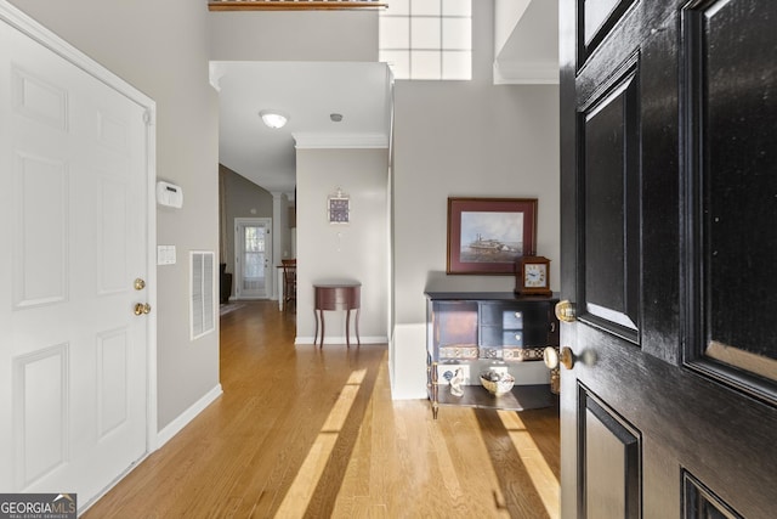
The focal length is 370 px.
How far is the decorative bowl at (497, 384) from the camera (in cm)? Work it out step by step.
Edge pixels: (480, 383), (514, 383)
Actual size ≈ 24.5 cm
Size in pixels = 514 − 480 = 34 px
Depth = focal length × actual size ÷ size in pixels = 370 × 24.5 ÷ 34 = 266.6 cm
